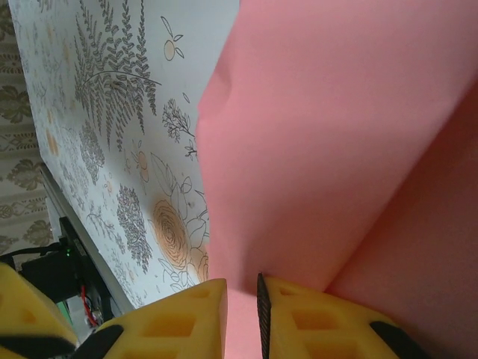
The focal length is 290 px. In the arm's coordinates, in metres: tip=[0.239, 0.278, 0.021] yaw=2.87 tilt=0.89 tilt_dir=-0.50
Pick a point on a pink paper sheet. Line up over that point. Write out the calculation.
Pink paper sheet: at (329, 95)
Spot straight below the gripper: (255, 285)
Error right in the image ≈ 0.022 m
Error up in the image ≈ 0.060 m
Image right, in the arm's axes = (cos(yaw), sin(yaw)) = (cos(2.87), sin(2.87)) = (-0.963, 0.268)
Image up, in the arm's axes = (-sin(yaw), cos(yaw)) = (-0.268, -0.963)
Move = error right × image right + error up × image up = 0.022 × (-0.963, 0.268) + 0.060 × (-0.268, -0.963) = (-0.037, -0.052) m
New position = tip + move = (0.239, 0.278) + (-0.037, -0.052) = (0.202, 0.226) m
Distance to move = √((-0.037)² + (-0.052)²) = 0.064 m
Lined up before the move (within 0.02 m)? 0.064 ≥ 0.02, so no
